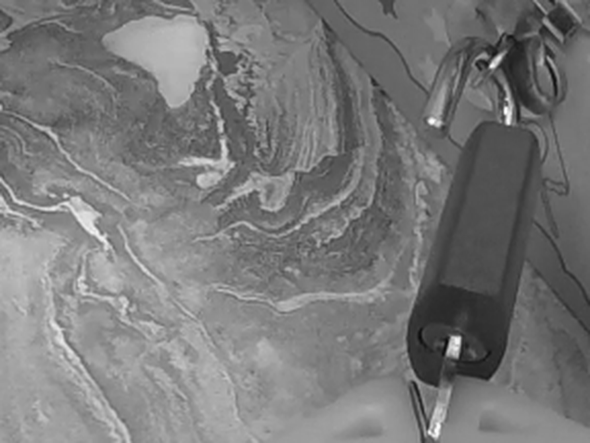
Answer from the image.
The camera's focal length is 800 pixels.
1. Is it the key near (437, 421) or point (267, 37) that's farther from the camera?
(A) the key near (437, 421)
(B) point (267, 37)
(B)
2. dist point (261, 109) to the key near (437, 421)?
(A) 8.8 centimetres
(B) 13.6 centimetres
(A)
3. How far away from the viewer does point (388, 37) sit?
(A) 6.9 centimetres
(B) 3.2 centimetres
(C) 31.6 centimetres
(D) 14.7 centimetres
(D)
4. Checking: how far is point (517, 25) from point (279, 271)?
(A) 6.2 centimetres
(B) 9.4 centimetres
(A)
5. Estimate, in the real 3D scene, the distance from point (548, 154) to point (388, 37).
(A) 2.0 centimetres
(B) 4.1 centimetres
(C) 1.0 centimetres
(B)
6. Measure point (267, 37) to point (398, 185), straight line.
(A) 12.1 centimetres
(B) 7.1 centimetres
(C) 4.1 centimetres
(C)
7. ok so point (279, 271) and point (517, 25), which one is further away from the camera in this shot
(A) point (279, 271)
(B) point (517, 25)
(A)
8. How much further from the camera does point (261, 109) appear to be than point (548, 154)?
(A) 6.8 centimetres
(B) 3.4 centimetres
(B)
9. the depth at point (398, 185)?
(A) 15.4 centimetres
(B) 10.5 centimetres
(A)
